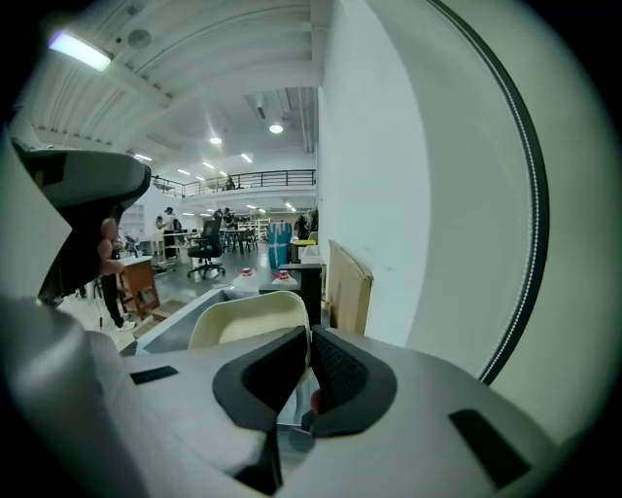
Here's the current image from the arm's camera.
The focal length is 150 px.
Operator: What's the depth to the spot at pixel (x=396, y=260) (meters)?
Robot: around 0.140 m
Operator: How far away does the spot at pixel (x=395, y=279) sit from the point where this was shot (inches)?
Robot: around 5.5 in
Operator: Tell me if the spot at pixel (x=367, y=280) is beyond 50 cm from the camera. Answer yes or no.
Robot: no
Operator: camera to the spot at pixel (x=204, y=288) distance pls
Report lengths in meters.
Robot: around 1.869 m
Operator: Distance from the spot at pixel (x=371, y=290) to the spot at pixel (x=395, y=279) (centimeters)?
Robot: around 6.9 cm
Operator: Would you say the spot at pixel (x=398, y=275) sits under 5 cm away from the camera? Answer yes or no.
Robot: no
